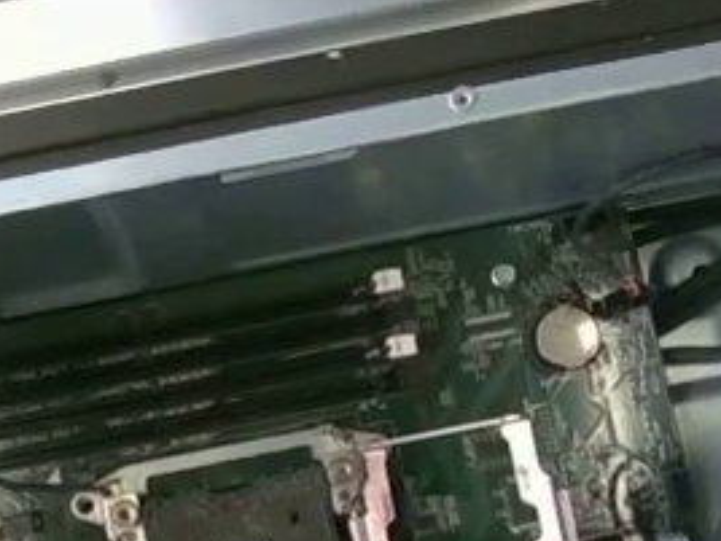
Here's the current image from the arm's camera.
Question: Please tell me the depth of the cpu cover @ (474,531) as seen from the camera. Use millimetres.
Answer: It's 338 mm away.

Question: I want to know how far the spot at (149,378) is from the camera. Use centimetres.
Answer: Roughly 33.5 cm from the viewpoint.

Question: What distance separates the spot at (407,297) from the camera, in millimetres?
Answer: The spot at (407,297) sits about 349 mm away.

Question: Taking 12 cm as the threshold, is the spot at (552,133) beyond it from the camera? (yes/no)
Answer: yes

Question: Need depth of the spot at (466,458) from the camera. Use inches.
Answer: About 13.5 in.

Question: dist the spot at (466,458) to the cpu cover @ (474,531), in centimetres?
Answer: 2.3 cm or so.

